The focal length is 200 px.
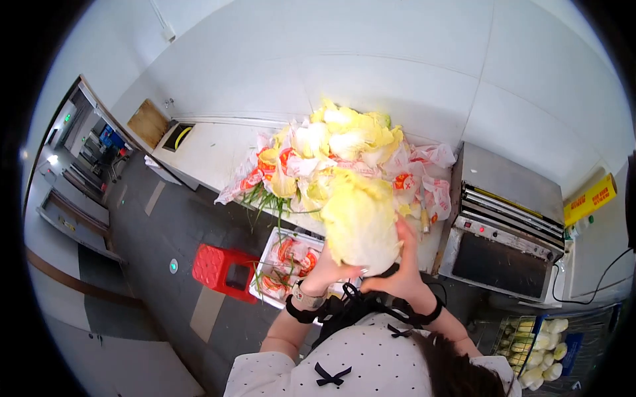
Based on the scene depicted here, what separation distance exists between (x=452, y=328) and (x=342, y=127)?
0.638 metres

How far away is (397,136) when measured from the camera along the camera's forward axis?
25.55 inches

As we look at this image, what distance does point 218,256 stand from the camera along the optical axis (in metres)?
1.135

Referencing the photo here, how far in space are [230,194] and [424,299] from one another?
830 mm

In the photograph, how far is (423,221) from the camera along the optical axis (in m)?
0.645

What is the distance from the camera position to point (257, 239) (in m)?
1.719

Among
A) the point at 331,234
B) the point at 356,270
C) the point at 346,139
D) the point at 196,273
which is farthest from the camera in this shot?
the point at 196,273

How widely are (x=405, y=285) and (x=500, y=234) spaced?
0.449 meters

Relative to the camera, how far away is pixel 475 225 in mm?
495

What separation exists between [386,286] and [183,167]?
4.716 ft

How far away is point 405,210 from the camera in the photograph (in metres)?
0.654

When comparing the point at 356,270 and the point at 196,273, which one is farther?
the point at 196,273

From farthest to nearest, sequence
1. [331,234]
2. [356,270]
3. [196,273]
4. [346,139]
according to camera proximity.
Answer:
[196,273] → [346,139] → [356,270] → [331,234]

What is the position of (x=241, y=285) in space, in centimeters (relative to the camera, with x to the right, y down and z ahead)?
(-77.5, 70.1, 150.1)

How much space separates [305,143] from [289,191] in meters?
0.203

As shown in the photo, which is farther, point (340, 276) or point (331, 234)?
point (340, 276)

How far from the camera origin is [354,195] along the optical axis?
0.200 metres

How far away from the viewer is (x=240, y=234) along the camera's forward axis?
1.803m

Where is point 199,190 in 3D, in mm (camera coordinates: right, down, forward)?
(-1532, -149, 1981)

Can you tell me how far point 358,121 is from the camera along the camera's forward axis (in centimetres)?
63.7

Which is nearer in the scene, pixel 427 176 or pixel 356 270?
pixel 356 270

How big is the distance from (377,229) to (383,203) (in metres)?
0.030

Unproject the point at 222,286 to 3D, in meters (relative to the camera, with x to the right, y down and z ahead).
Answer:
(-0.726, 0.548, 1.120)
